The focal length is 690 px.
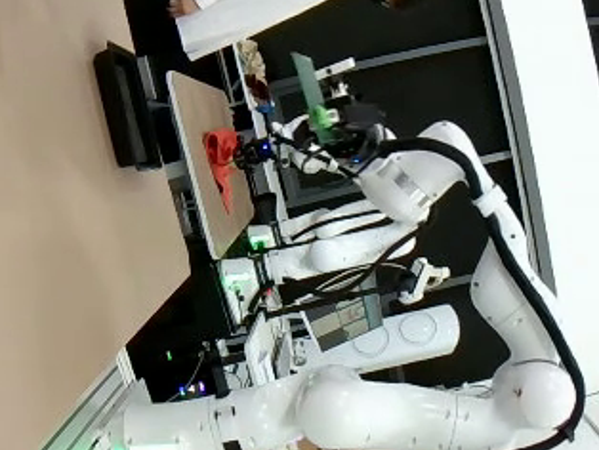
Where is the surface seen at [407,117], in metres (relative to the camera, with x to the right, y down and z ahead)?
(0.739, -0.760, 4.748)

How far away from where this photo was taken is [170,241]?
110.8 centimetres

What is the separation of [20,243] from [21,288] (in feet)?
0.145

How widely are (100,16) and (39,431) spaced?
2.235 ft

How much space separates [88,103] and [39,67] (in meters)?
0.148

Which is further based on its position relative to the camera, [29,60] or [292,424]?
[292,424]

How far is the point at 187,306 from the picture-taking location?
2.103 meters

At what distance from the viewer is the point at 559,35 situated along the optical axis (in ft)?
14.272

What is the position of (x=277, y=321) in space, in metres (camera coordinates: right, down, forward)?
(-0.088, 0.376, 2.699)

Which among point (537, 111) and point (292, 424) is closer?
point (292, 424)

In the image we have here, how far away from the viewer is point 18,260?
0.574m

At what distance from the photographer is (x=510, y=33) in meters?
4.351

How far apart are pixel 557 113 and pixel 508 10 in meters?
0.773

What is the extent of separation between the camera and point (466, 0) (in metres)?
4.592

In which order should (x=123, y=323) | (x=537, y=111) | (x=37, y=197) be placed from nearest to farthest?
(x=37, y=197)
(x=123, y=323)
(x=537, y=111)

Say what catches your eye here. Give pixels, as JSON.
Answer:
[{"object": "PCB", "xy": [308, 90]}]

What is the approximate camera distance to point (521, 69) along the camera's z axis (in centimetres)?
438.5

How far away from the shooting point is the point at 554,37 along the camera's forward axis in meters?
4.353
